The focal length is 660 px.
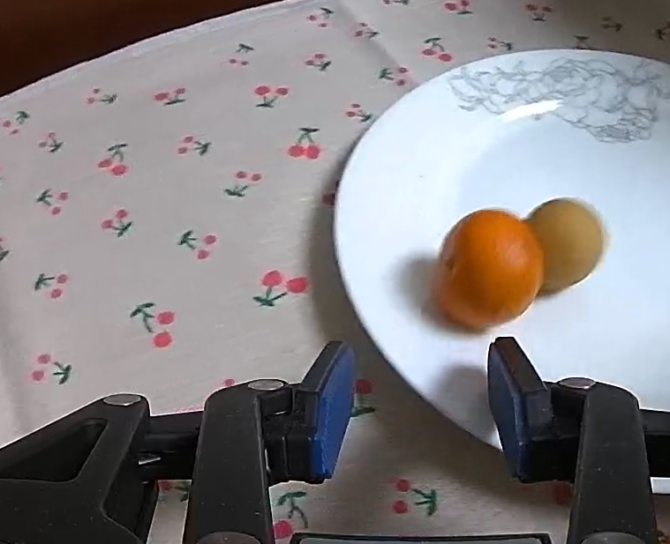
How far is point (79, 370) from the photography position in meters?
0.197

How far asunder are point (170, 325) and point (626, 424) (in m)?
0.152

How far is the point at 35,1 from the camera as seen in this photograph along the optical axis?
277mm

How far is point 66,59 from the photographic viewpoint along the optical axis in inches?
12.12

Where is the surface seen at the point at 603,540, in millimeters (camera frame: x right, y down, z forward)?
(28, 30, 63)

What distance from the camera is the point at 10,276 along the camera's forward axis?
0.719 feet

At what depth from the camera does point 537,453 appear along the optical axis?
102 millimetres

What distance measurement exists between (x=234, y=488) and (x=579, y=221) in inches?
5.65

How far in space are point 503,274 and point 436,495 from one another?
63mm

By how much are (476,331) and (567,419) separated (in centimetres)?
7.9

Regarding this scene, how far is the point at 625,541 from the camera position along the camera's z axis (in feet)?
0.203

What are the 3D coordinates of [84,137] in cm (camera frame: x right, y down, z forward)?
(-10.7, -5.4, 26.1)

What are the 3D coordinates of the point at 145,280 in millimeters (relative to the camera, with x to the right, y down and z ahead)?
(-64, 4, 217)

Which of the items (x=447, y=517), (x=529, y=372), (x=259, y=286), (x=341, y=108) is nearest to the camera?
(x=529, y=372)

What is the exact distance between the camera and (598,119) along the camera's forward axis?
0.822 feet

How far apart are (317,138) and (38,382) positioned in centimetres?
13.9

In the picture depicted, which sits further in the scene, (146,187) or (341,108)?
(341,108)

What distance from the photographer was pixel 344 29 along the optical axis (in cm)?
30.0

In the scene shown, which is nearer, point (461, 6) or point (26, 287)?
point (26, 287)

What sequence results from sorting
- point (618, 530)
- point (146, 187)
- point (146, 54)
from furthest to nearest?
1. point (146, 54)
2. point (146, 187)
3. point (618, 530)

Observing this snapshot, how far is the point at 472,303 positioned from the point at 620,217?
8.2 cm

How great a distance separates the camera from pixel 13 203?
9.46 inches

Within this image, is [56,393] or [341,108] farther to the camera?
[341,108]
